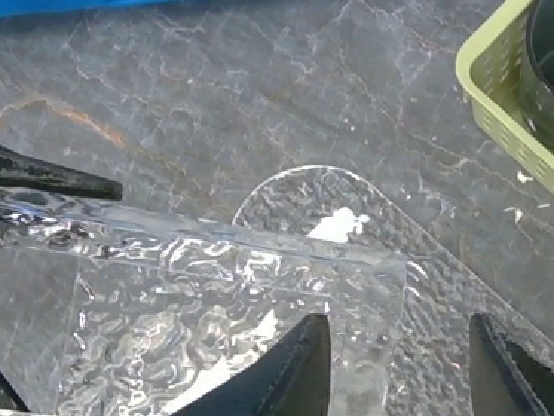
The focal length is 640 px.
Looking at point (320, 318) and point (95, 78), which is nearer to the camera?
point (320, 318)

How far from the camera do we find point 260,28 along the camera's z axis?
468 mm

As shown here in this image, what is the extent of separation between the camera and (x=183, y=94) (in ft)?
1.559

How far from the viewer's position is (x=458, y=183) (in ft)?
1.340

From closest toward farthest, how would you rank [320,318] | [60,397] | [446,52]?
[320,318], [60,397], [446,52]

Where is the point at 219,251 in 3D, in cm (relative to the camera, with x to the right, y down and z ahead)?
(-1.2, 1.0, 15.0)

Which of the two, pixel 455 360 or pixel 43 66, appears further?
pixel 43 66

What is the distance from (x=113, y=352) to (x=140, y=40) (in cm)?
36.3

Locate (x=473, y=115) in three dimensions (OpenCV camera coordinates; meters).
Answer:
(0.130, -0.062, 0.414)

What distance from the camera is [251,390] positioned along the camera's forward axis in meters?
0.097

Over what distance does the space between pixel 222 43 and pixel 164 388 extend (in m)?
0.347

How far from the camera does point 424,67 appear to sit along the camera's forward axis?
429 mm

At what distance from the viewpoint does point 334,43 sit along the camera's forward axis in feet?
1.478

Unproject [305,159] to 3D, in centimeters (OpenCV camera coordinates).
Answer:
(2.1, -3.2, 44.1)

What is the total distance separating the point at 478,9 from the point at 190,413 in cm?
40.1

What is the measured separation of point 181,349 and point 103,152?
0.339m

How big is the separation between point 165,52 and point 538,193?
0.912ft

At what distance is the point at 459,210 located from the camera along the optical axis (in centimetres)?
40.5

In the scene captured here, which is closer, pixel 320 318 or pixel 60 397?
pixel 320 318

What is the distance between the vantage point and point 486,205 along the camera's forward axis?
40.1 cm

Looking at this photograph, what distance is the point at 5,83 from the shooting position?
516 millimetres

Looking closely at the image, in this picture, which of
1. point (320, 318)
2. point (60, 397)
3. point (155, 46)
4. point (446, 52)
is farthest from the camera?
point (155, 46)

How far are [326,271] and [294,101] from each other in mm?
315
